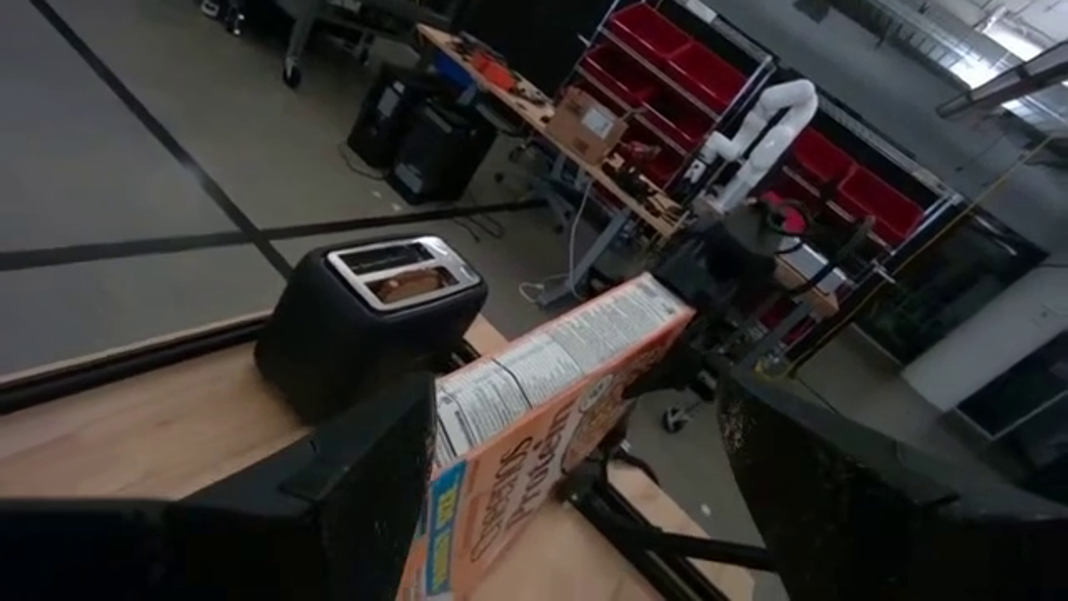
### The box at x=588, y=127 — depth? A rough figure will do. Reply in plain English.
The range from the camera to the box at x=588, y=127 is 287 cm.

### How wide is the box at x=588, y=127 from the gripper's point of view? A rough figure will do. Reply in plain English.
The box at x=588, y=127 has a width of 38 cm.

